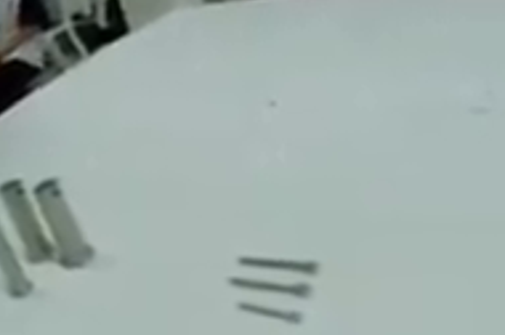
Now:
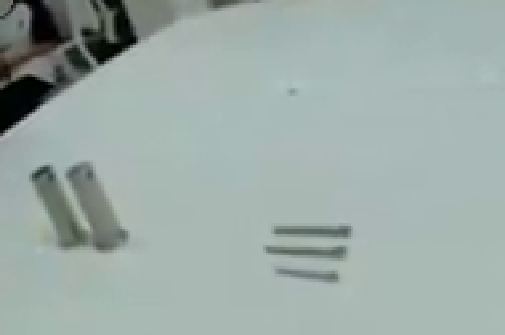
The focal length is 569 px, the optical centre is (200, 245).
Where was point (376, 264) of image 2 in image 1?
[343, 296]
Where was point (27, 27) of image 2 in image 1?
[16, 11]
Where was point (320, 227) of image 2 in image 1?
[286, 260]
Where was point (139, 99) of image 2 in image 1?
[118, 100]
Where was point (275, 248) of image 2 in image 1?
[239, 280]
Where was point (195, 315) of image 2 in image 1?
out of view
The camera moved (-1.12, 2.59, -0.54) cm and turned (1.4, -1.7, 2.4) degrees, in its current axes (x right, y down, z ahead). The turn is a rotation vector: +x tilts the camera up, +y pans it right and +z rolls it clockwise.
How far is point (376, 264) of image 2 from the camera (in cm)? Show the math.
In image 1: (343, 296)
Lens distortion: too large to triangulate
Depth ≈ 30.5 cm
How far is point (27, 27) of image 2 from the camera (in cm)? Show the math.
In image 1: (16, 11)
Lens distortion: too large to triangulate
Depth ≈ 244.5 cm
